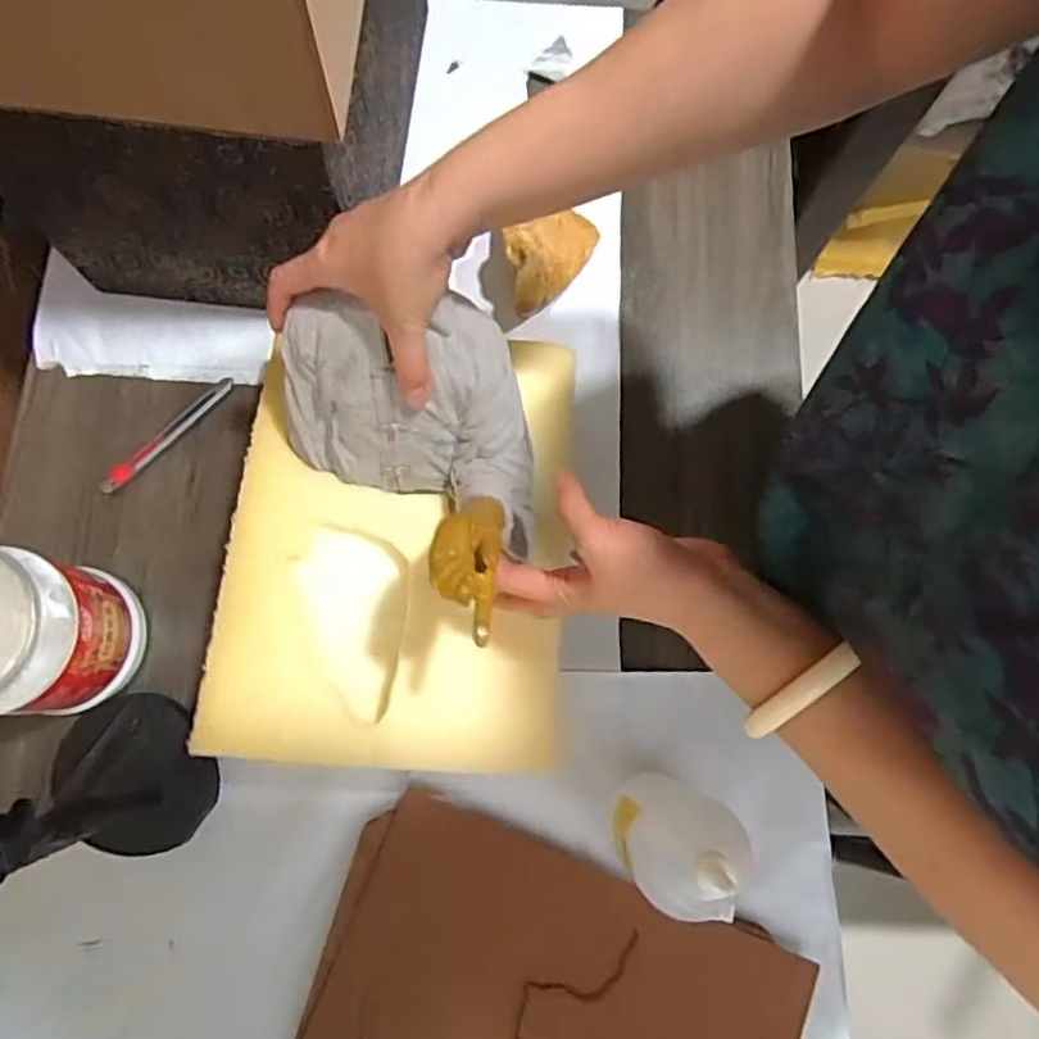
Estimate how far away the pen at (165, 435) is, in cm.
62.5
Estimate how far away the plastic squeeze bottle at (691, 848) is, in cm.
48.4
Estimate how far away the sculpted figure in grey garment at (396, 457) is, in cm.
48.1
